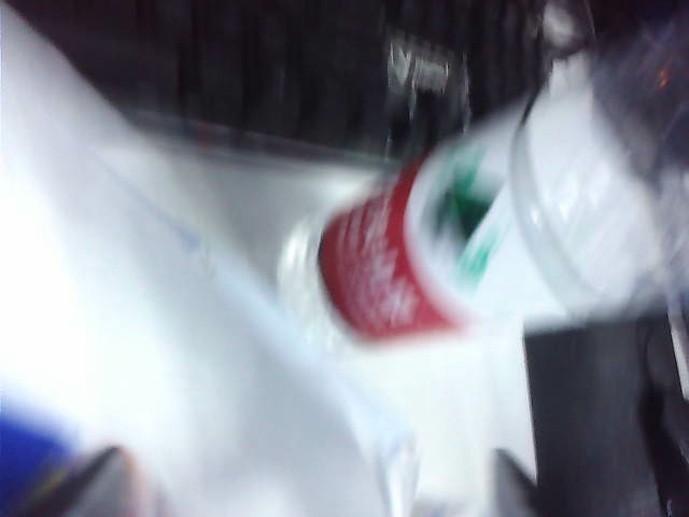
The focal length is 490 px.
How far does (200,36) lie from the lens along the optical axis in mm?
176

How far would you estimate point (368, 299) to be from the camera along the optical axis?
174 mm

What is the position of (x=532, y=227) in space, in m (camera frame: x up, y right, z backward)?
(0.008, 0.045, -0.122)

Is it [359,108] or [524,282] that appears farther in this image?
[359,108]

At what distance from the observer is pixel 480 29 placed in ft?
0.911

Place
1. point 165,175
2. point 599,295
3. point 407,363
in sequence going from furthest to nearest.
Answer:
1. point 407,363
2. point 165,175
3. point 599,295

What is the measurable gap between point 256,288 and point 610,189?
144mm

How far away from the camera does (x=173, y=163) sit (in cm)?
20.0

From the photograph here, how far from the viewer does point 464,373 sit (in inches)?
11.25

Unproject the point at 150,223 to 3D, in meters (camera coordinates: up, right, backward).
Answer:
(0.014, -0.078, -0.187)

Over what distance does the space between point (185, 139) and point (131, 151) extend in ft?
0.070

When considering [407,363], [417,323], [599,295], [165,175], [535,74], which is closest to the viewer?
[599,295]

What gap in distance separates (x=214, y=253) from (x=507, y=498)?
150 millimetres

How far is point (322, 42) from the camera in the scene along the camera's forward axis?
8.17 inches

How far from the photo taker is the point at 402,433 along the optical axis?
0.809 ft

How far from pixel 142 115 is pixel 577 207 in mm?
147

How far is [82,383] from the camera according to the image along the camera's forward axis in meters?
0.163

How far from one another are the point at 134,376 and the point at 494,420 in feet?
0.684

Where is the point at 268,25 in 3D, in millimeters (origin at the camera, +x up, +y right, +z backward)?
(92, -33, -193)

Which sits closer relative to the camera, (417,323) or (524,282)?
(524,282)

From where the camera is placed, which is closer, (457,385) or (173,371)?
(173,371)

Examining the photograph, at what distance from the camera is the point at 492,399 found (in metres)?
0.296

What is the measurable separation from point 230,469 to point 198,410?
26 mm
